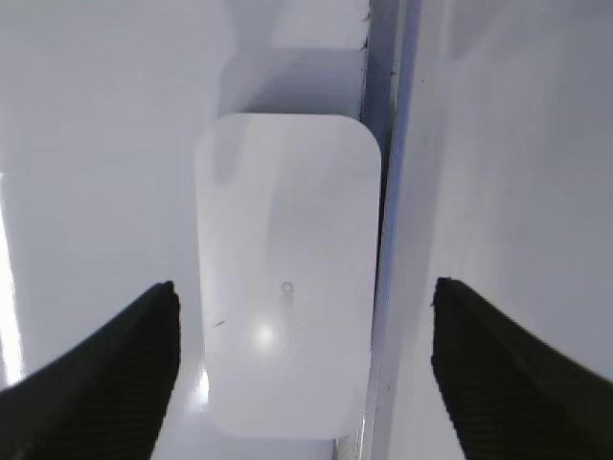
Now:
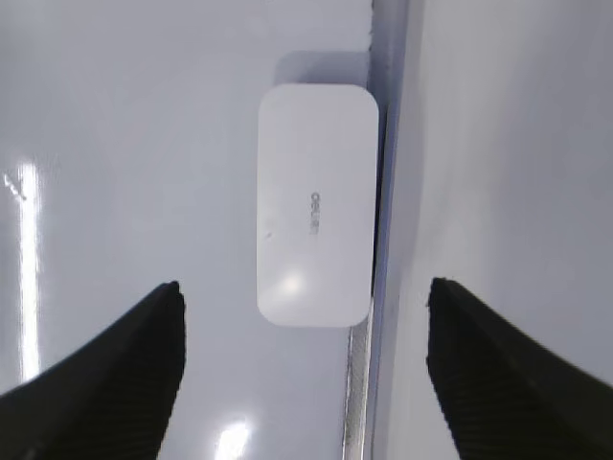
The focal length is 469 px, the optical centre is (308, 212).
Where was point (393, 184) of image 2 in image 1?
[395, 234]
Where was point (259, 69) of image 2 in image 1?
[198, 76]
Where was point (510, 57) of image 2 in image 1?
[569, 57]
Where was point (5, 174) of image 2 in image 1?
out of view
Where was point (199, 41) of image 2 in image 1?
[102, 33]
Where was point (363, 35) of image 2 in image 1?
[356, 23]
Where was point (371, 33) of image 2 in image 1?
[367, 18]
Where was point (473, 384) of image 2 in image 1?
on the gripper
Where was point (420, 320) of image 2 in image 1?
[425, 395]
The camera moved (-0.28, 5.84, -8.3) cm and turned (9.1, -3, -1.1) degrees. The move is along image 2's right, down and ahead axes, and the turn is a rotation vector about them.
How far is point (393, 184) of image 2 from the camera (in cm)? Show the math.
In image 1: (395, 234)
Lens distortion: small
With the camera's turn undone = (395, 234) rotated by (-9.1, 3, 1.1) degrees = (422, 313)
Shift in y = 313 - 184 = 129 px
Pixels from centre = 313 - 212 = 101 px
Depth = (focal length * move down - pixels from centre * move ahead) / shift = (469 * 5.84 - 101 * (-8.3)) / 129 = (2738.96 - (-838.3)) / 129 = 3577.26 / 129 = 27.7 cm
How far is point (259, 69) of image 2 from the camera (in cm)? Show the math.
In image 1: (198, 76)
Lens distortion: small
With the camera's turn undone = (198, 76) rotated by (-9.1, 3, 1.1) degrees = (229, 153)
Shift in y = 153 - 69 = 84 px
Pixels from centre = 153 - 212 = -59 px
Depth = (focal length * move down - pixels from centre * move ahead) / shift = (469 * 5.84 - (-59) * (-8.3)) / 84 = (2738.96 - 489.7) / 84 = 2249.26 / 84 = 26.8 cm
